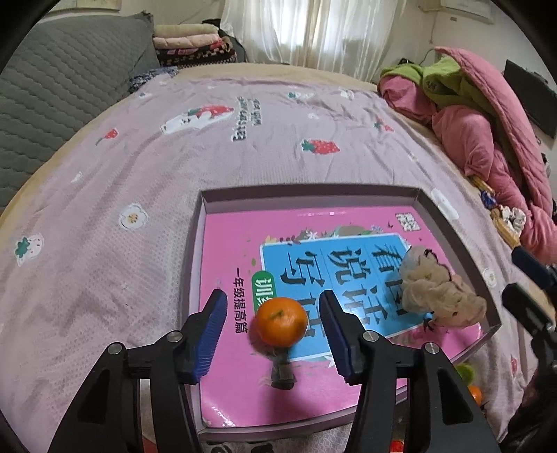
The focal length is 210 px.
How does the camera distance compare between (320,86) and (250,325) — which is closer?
(250,325)

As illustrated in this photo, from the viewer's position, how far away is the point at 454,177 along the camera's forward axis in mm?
348

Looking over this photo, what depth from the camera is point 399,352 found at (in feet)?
0.21

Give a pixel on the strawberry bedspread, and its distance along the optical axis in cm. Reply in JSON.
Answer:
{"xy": [104, 216], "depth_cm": 20.6}

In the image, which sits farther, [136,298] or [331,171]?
[331,171]

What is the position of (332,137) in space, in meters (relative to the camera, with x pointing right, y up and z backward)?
(0.117, 0.205, -0.391)

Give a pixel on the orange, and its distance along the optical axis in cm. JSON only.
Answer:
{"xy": [282, 322], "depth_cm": 13.8}

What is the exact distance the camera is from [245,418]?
0.365ft

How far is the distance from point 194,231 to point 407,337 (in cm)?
22.2

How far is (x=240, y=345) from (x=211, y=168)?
23.6 centimetres

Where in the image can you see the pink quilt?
(487, 139)

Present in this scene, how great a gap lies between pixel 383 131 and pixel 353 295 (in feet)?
1.54

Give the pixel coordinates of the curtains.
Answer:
(313,31)

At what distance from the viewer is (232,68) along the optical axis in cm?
92.9

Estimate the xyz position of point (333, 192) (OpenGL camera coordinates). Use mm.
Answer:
(71, 56, -251)

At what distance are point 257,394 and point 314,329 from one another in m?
0.07

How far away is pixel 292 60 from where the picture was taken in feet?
6.17

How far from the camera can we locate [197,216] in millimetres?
204

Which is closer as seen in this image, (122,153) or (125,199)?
(125,199)

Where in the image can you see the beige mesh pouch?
[438,289]

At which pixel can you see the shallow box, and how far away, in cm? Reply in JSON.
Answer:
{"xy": [447, 233], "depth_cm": 21.8}

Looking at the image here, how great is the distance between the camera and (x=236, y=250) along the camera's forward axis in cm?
20.9

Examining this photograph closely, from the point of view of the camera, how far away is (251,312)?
0.552 ft
